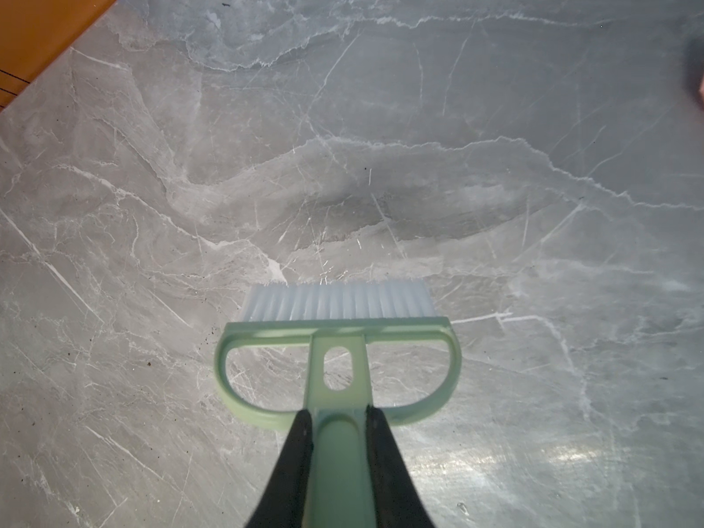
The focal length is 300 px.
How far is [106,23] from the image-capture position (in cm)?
32.3

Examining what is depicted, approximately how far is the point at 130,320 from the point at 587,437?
39.2 centimetres

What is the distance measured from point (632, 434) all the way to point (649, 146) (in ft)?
0.49

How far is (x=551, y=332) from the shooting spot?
186 millimetres

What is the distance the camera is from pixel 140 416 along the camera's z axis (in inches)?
11.78

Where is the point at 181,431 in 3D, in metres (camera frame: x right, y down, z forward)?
(-0.163, 0.150, 0.281)

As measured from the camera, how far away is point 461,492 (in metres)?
0.20

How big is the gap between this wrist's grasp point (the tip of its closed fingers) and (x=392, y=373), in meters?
0.13

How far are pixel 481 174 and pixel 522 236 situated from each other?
4.5 cm

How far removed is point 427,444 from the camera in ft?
0.69

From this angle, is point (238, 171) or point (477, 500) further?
point (238, 171)

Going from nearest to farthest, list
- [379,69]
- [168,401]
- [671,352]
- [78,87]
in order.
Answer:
[671,352] < [379,69] < [168,401] < [78,87]

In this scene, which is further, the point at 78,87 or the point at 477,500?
the point at 78,87

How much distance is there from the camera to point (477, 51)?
0.653 feet

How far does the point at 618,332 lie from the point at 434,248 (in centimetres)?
10.9

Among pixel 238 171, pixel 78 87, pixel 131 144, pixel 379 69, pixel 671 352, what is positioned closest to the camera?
pixel 671 352

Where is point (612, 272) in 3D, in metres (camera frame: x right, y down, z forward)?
(0.148, 0.004, 0.177)

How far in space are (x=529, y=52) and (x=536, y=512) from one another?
266 millimetres

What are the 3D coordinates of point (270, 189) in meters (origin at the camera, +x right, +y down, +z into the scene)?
(-0.070, -0.060, 0.250)

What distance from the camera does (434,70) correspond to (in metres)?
0.21

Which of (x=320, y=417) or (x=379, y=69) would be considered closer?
(x=320, y=417)

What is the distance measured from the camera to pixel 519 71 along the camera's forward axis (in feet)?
0.63

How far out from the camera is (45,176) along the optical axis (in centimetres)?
35.9

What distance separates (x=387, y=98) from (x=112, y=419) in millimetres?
404

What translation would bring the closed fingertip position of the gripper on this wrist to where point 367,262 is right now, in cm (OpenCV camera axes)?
(1.6, -4.9, 12.7)

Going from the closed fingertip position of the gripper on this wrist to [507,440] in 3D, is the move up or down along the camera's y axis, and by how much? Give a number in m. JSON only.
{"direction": "down", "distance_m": 0.055}

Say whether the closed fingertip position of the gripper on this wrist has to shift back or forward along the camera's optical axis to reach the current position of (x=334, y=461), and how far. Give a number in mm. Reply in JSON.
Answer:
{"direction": "back", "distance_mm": 22}
